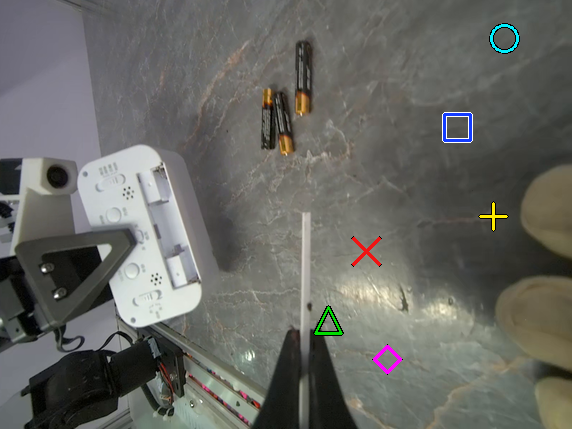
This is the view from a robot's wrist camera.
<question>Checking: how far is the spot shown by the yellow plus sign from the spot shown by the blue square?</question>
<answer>About 43 millimetres apart.</answer>
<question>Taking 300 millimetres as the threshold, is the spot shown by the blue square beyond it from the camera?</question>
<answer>no</answer>
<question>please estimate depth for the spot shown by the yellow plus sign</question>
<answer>Looks like 105 millimetres.</answer>
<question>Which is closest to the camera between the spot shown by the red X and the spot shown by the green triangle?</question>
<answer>The spot shown by the red X is nearer the lens.</answer>
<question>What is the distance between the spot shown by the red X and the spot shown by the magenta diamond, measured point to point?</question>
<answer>I get 64 millimetres.</answer>
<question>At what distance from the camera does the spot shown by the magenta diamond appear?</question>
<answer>The depth is 149 millimetres.</answer>
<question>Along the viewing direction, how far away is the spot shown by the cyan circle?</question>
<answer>Its depth is about 96 millimetres.</answer>
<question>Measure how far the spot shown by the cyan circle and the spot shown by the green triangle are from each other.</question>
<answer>Looks like 176 millimetres.</answer>
